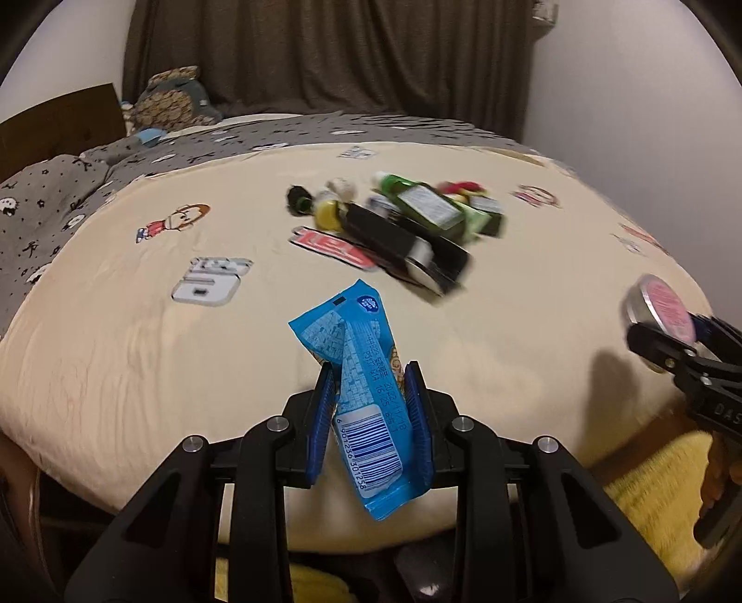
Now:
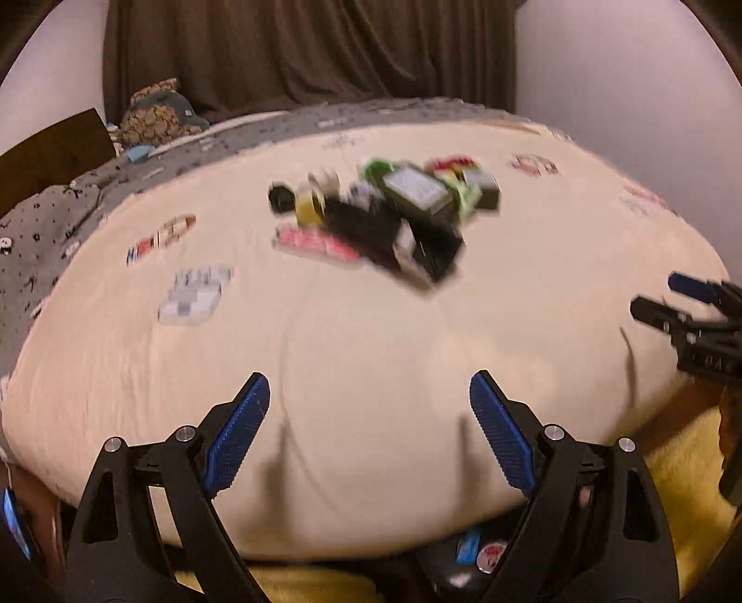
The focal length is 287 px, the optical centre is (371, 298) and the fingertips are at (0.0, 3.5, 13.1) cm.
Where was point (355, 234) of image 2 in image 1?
[371, 242]
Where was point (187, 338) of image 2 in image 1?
[204, 319]
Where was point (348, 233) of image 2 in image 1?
[364, 241]
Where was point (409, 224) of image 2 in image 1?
[423, 240]
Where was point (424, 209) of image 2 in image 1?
[436, 228]
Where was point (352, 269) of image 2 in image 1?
[367, 274]
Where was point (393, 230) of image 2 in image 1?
[408, 244]
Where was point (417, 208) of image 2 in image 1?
[430, 226]
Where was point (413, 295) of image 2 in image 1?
[423, 303]
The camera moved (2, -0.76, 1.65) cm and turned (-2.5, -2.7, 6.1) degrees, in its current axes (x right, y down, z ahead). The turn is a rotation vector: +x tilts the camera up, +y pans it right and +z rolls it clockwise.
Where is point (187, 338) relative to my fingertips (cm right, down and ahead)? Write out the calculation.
Same point in image 1: (204, 319)
Lens distortion: too large to triangulate
Estimated depth ≈ 17.8 cm
Right of the camera ≈ -13.6 cm
Down from the camera ≈ 3.0 cm
From the fingertips = (right, down, depth) − fingertips = (-13.6, 3.0, 17.8) − (0.0, 3.5, 13.1) = (-13.6, -0.5, 4.7) cm
Is that point where the fingertips would close? no
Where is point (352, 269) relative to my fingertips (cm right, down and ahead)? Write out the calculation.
Same point in image 1: (367, 274)
Lens distortion: small
With the camera's turn undone = (367, 274) rotated by (2.5, 2.7, -6.1) degrees = (377, 261)
Disparity in x = 377 − 352 = 25 px
Pixels from centre = 377 − 371 = 6 px
Depth = (focal length × move right − pixels from centre × move ahead) / disparity = (287 × 2 − 6 × 1.65) / 25 = (574 − 9.9) / 25 = 564.1 / 25 = 22.6 cm
Right of the camera = (x − centre x) × depth / focal length = (352 − 371) × 22.6 / 287 = -1.5 cm
Down from the camera = (y − centre y) × depth / focal length = (269 − 298) × 22.6 / 287 = -2.3 cm
From the fingertips = (right, down, depth) − fingertips = (-1.5, -2.3, 22.6) − (0.0, 3.5, 13.1) = (-1.5, -5.8, 9.5) cm
Is that point where the fingertips would close? no
